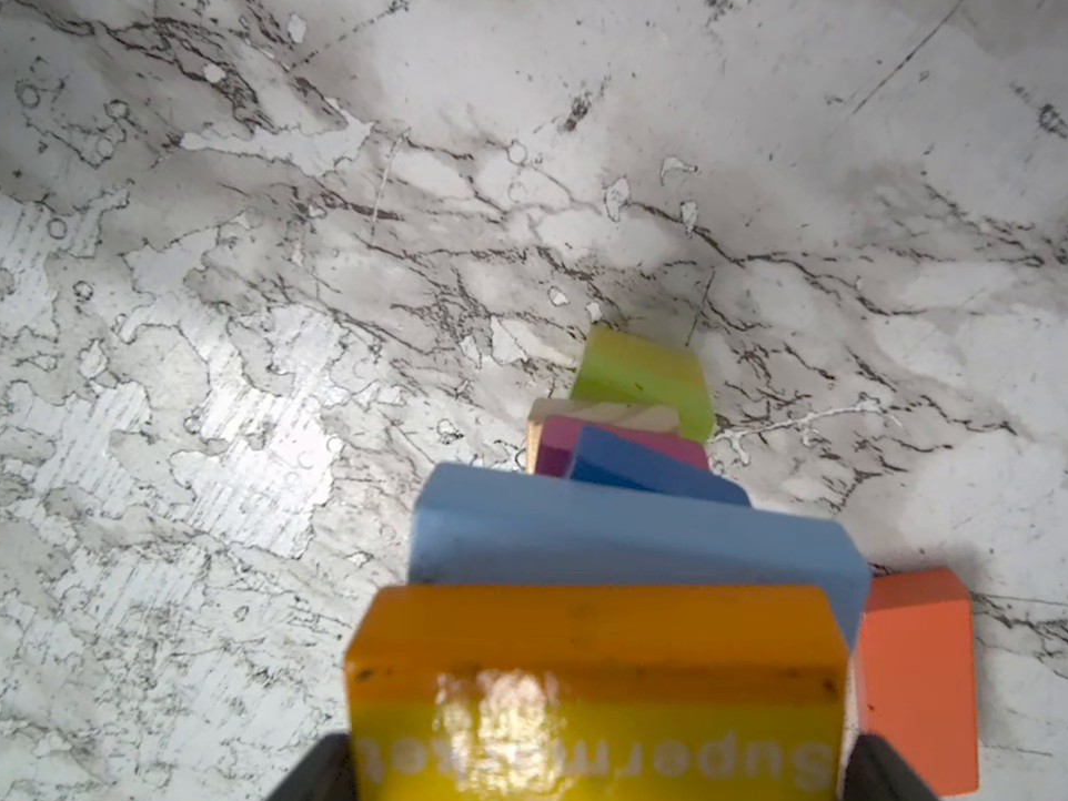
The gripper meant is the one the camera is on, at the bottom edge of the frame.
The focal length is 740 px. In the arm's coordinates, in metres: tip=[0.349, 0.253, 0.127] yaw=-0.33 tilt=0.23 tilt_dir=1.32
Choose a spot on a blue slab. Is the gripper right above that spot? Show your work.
Blue slab: pixel (632, 535)
Where the gripper would land: (598, 780)
Error right in the picture ≈ 0.005 m
Error up in the picture ≈ 0.027 m
Picture right, in the arm's axes = (cos(yaw), sin(yaw)) = (cos(-0.33), sin(-0.33)) = (0.946, -0.324)
Picture up, in the arm's axes = (-sin(yaw), cos(yaw)) = (0.324, 0.946)
Move = error right · picture right + error up · picture up = 0.005 · (0.946, -0.324) + 0.027 · (0.324, 0.946) = (0.013, 0.024) m
Target = tip + move = (0.349, 0.253) + (0.013, 0.024) = (0.362, 0.277) m
Distance to move = √(0.013² + 0.024²) = 0.027 m
Lined up (within 0.02 m)? 0.027 ≥ 0.02, so no
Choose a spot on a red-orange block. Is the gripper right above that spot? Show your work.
Red-orange block: pixel (915, 685)
Where the gripper would land: (598, 780)
Error right in the picture ≈ 0.085 m
Error up in the picture ≈ -0.057 m (measured in the arm's xy plane; from this camera angle, the point appears above the landing spot)
Picture right, in the arm's axes = (cos(yaw), sin(yaw)) = (cos(-0.33), sin(-0.33)) = (0.946, -0.324)
Picture up, in the arm's axes = (-sin(yaw), cos(yaw)) = (0.324, 0.946)
Move = error right · picture right + error up · picture up = 0.085 · (0.946, -0.324) + (-0.057) · (0.324, 0.946) = (0.062, -0.081) m
Target = tip + move = (0.349, 0.253) + (0.062, -0.081) = (0.411, 0.172) m
Distance to move = √(0.062² + (-0.081)²) = 0.102 m
Lined up (within 0.02 m)? 0.102 ≥ 0.02, so no
